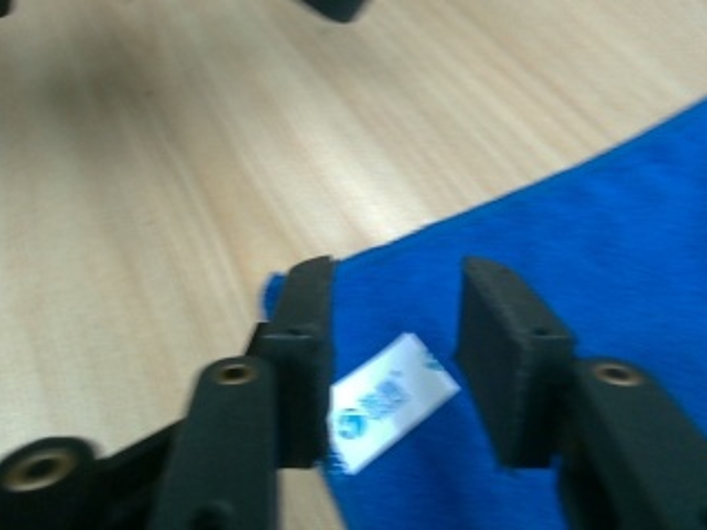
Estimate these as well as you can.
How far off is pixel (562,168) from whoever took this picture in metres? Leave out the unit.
0.173
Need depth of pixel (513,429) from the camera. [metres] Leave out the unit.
0.075
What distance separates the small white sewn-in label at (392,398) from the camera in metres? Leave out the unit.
0.132
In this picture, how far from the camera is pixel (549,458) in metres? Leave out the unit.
0.076
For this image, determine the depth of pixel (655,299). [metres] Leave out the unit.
0.145
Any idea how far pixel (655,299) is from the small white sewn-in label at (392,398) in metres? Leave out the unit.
0.087
